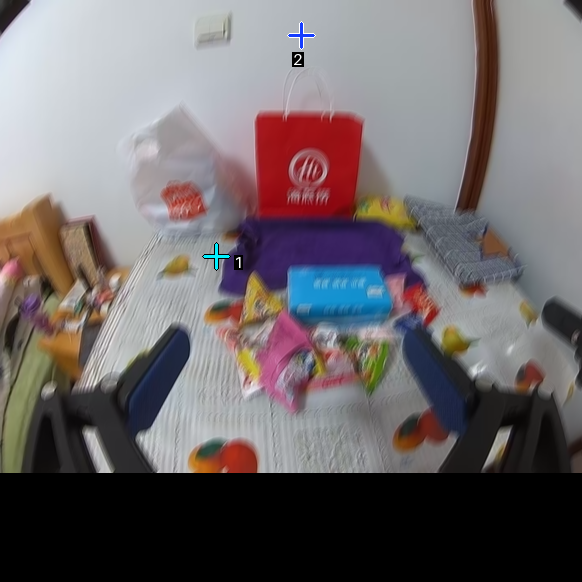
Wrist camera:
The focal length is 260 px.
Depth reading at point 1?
approx. 53.1 cm

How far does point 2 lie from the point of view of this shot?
approx. 49.4 cm

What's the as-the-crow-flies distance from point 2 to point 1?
approx. 57.9 cm

